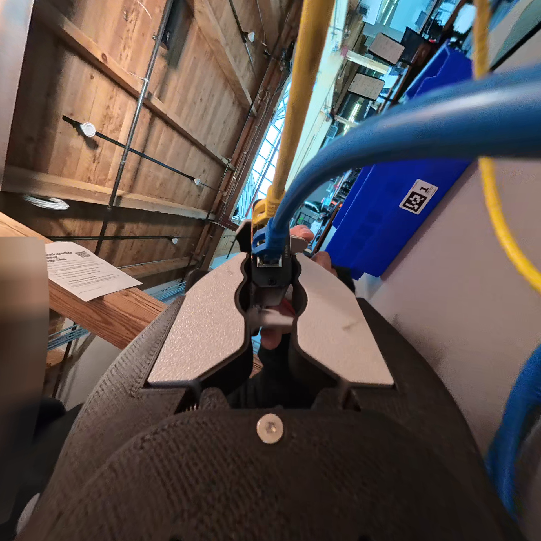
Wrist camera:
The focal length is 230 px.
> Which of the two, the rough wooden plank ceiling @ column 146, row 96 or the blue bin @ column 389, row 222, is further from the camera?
The rough wooden plank ceiling
